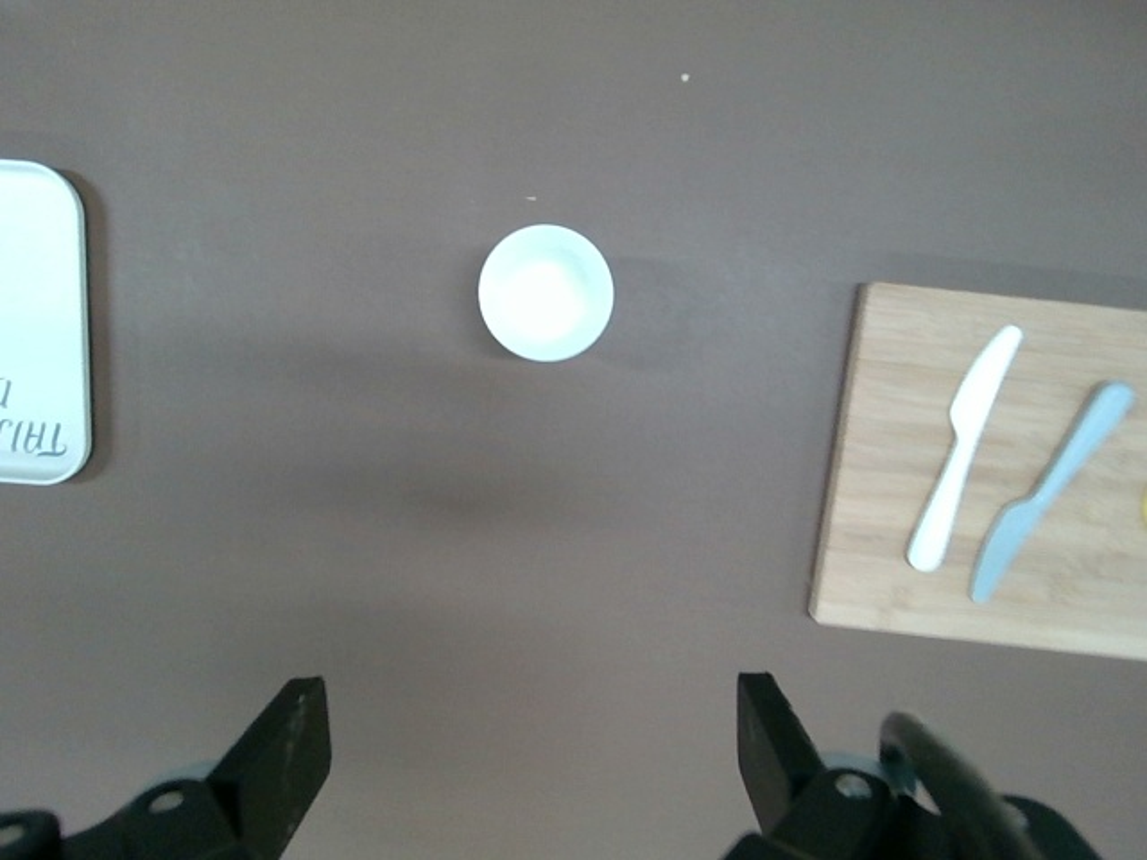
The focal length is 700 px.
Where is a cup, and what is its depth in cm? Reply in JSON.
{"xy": [543, 294], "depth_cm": 45.9}
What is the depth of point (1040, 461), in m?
0.464
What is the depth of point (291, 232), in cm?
47.0
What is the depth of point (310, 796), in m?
0.140
